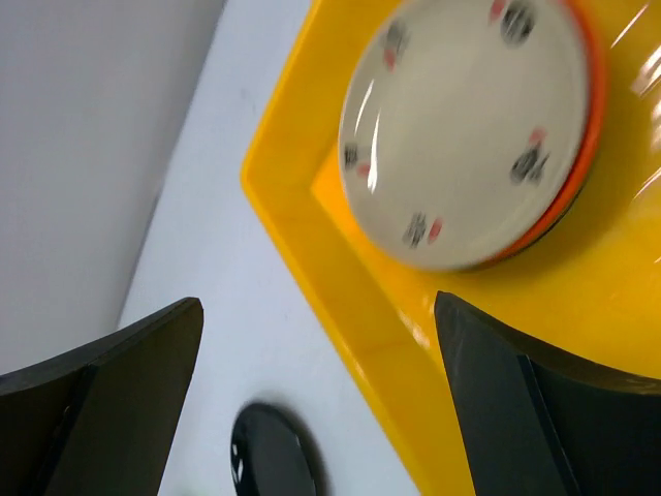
Give the along-axis distance from the fingertip plane to the yellow plastic bin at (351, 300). Give it in millimeters. A rough figure will do.
roughly 71 mm

Do we move right or left to line up with the cream plate at (465, 135)?
right

Looking at this frame, how far are the fingertips from the black plate at (271, 455) in millimeters? A rough figure will do.
roughly 320 mm

What's the approach distance from the fingertips to the cream plate at (465, 135) in millimeters? A rough figure will do.
roughly 105 mm

is the yellow plastic bin left of the jaws
(Y/N)
N

